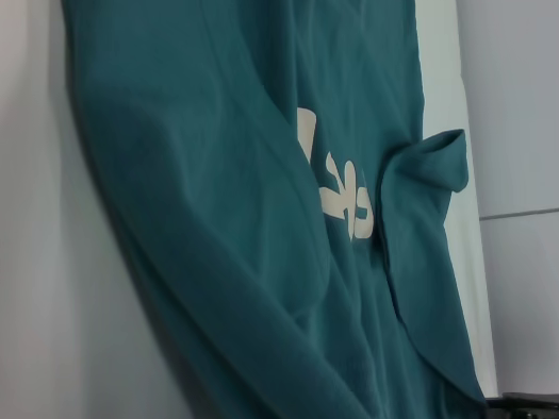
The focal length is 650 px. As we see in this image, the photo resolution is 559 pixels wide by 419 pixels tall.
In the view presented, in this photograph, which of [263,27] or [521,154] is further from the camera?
[521,154]

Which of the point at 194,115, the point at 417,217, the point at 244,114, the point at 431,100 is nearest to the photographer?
the point at 194,115

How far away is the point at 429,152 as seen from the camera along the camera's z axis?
497mm

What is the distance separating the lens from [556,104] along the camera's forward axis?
909 millimetres

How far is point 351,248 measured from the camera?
373 mm

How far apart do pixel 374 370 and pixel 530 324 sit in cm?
60.4

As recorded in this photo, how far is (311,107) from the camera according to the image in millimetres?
335

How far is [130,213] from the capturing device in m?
0.192

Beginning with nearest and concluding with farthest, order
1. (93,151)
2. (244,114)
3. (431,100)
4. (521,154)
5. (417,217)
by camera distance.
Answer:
(93,151)
(244,114)
(417,217)
(431,100)
(521,154)

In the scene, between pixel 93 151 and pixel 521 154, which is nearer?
pixel 93 151

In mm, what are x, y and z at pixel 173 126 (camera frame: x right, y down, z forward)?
(-33, -26, 201)

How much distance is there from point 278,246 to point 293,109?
0.068m

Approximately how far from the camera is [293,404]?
0.217 metres

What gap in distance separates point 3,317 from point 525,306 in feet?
2.755

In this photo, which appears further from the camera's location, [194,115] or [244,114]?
[244,114]

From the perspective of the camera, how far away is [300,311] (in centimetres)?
28.2

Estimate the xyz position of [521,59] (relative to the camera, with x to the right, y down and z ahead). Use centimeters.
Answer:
(34.1, -21.4, 93.8)

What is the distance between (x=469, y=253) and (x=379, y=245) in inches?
15.28

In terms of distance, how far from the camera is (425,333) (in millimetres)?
487

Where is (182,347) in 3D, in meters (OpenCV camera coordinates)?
(-0.032, 0.045, 0.212)

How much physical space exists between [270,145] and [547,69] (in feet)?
2.514

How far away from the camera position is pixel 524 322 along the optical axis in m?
0.886

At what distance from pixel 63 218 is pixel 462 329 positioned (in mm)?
398
